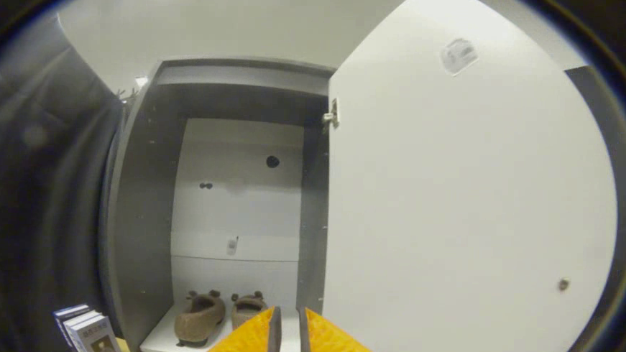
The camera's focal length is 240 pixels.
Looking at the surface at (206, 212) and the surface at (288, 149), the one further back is the surface at (288, 149).
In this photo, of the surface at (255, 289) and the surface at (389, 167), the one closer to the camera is the surface at (389, 167).
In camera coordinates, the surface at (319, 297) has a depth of 38.1 centimetres.
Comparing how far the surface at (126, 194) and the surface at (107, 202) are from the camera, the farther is the surface at (107, 202).
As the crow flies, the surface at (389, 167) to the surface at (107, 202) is 100.1 centimetres.
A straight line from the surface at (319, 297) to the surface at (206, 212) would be 37.5 centimetres long.
